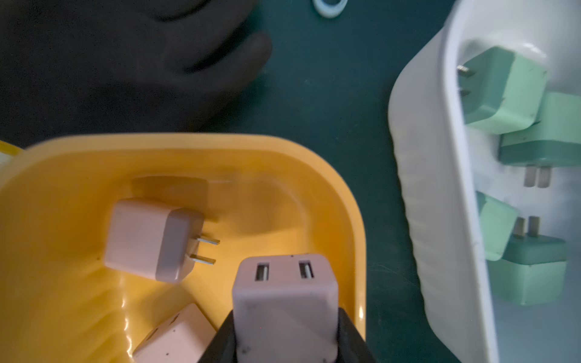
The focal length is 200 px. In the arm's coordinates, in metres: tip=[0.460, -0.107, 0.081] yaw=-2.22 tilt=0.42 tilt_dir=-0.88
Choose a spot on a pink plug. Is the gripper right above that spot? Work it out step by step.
Pink plug: at (284, 302)
Going straight down, the gripper lands at: (287, 309)
Offset right in the picture ≈ -0.003 m
Offset up in the picture ≈ 0.016 m
Picture right, in the arm's axes = (cos(yaw), sin(yaw)) = (cos(-2.22), sin(-2.22)) = (-0.605, -0.797)
Picture up, in the arm's axes = (-sin(yaw), cos(yaw)) = (0.797, -0.605)
Move = offset right × picture right + offset up × picture up = -0.003 × (-0.605, -0.797) + 0.016 × (0.797, -0.605) = (0.015, -0.007) m
Target = tip + move = (0.460, -0.107) + (0.015, -0.007) = (0.475, -0.114) m
Distance to move = √(0.015² + (-0.007)²) = 0.017 m
Lined up (within 0.02 m)? 0.017 < 0.02, so yes
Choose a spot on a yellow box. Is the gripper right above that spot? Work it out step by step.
Yellow box: at (188, 141)
Going straight down, the gripper lands at: (287, 309)
Offset right in the picture ≈ -0.042 m
Offset up in the picture ≈ 0.072 m
Picture right, in the arm's axes = (cos(yaw), sin(yaw)) = (cos(-2.22), sin(-2.22)) = (-0.605, -0.797)
Picture up, in the arm's axes = (-sin(yaw), cos(yaw)) = (0.797, -0.605)
Move = offset right × picture right + offset up × picture up = -0.042 × (-0.605, -0.797) + 0.072 × (0.797, -0.605) = (0.083, -0.010) m
Target = tip + move = (0.460, -0.107) + (0.083, -0.010) = (0.543, -0.117) m
Distance to move = √(0.083² + (-0.010)²) = 0.084 m
Lined up (within 0.02 m)? 0.084 ≥ 0.02, so no
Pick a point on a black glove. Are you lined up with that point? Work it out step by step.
Black glove: at (125, 63)
Going straight down, the gripper lands at: (287, 309)
Offset right in the picture ≈ -0.083 m
Offset up in the picture ≈ 0.115 m
Picture right, in the arm's axes = (cos(yaw), sin(yaw)) = (cos(-2.22), sin(-2.22)) = (-0.605, -0.797)
Picture up, in the arm's axes = (-sin(yaw), cos(yaw)) = (0.797, -0.605)
Move = offset right × picture right + offset up × picture up = -0.083 × (-0.605, -0.797) + 0.115 × (0.797, -0.605) = (0.142, -0.003) m
Target = tip + move = (0.460, -0.107) + (0.142, -0.003) = (0.602, -0.110) m
Distance to move = √(0.142² + (-0.003)²) = 0.142 m
Lined up (within 0.02 m)? 0.142 ≥ 0.02, so no
